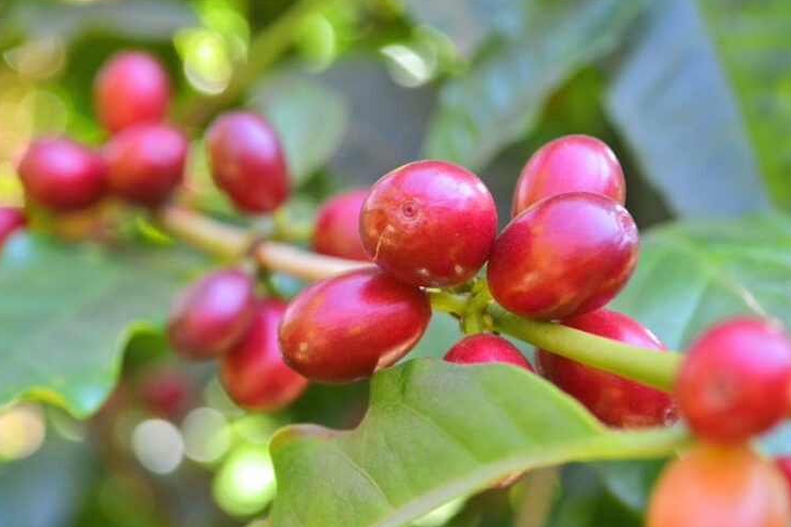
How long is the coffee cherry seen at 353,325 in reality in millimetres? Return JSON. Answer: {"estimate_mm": 15}
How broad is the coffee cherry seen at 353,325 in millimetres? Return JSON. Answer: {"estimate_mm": 10}
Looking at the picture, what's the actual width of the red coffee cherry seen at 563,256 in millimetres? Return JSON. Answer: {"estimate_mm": 15}
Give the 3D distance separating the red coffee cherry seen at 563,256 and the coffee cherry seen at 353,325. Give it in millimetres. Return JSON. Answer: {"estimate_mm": 21}
